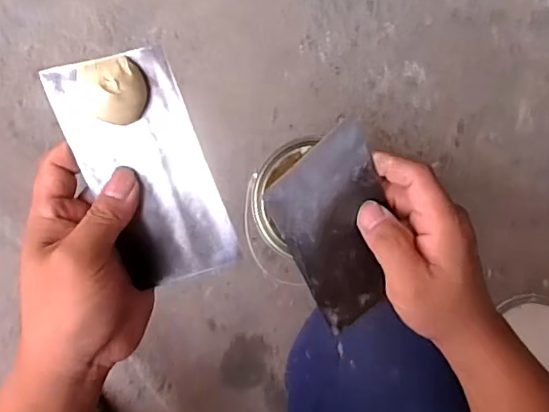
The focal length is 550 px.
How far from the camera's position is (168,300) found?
82.9cm

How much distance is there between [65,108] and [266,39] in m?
0.603

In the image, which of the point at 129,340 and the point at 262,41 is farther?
the point at 262,41

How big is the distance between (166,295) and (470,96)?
55.8 cm

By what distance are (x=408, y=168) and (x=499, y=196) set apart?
0.583 meters

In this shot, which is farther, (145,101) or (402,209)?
(402,209)

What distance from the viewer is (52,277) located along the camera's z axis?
0.283 meters

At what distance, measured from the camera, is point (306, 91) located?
0.853 meters

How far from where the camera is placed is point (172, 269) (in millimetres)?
331

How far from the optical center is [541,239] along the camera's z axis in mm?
847

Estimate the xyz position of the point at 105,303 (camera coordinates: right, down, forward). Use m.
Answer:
(-0.090, 0.052, 0.291)

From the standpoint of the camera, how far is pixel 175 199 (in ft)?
1.034

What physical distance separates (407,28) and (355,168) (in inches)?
24.11

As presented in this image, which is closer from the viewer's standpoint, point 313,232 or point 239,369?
point 313,232

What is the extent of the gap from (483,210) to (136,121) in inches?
26.75

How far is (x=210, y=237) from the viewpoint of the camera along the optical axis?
0.317m

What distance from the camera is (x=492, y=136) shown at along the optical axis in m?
0.848

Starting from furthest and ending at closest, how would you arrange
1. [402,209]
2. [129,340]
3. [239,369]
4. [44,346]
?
[239,369] > [402,209] > [129,340] > [44,346]

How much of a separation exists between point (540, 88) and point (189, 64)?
0.553 metres

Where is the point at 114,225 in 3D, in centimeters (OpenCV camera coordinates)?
(-8.8, 1.1, 30.0)

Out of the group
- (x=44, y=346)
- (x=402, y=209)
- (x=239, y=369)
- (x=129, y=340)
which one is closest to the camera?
(x=44, y=346)

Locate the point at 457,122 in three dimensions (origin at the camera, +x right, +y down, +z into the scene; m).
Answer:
(0.281, -0.128, 0.851)

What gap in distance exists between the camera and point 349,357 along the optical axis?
0.502 metres
